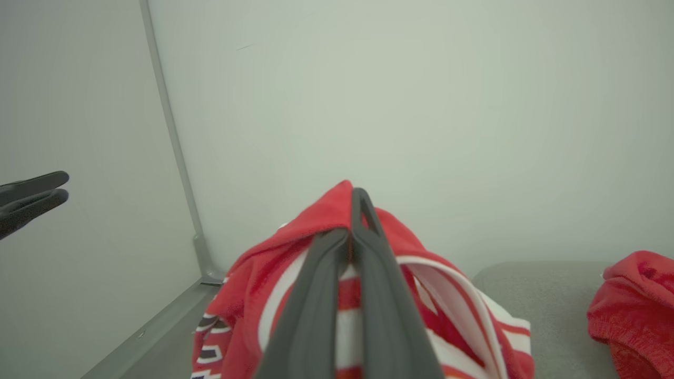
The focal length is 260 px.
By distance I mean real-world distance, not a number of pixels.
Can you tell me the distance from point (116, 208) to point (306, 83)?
658 millimetres

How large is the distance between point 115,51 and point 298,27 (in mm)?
547

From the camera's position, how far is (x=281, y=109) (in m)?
0.778

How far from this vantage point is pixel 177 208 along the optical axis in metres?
0.942

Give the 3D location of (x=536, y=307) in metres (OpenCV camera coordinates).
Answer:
(0.294, 0.143, 0.374)

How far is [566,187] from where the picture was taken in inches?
24.10

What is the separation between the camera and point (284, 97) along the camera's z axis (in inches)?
30.09

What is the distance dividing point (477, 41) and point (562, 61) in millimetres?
181

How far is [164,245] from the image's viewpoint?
2.907ft

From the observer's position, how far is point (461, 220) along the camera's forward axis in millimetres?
726

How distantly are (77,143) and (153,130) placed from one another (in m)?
0.236

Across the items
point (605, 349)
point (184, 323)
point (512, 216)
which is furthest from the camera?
point (184, 323)

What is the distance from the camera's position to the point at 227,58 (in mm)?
780

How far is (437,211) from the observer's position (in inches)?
29.02

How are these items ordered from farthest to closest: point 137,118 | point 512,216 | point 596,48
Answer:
point 137,118, point 512,216, point 596,48

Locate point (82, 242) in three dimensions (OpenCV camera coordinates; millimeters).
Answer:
(-667, 87, 657)

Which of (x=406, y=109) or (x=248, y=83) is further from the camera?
(x=248, y=83)

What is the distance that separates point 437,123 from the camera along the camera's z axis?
2.154 ft

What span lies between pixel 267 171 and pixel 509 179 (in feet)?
2.295

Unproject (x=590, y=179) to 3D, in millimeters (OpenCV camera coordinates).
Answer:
(594, -71, 589)

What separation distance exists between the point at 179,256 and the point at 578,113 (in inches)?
48.78

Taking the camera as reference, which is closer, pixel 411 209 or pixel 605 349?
pixel 605 349

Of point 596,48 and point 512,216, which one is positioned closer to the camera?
point 596,48
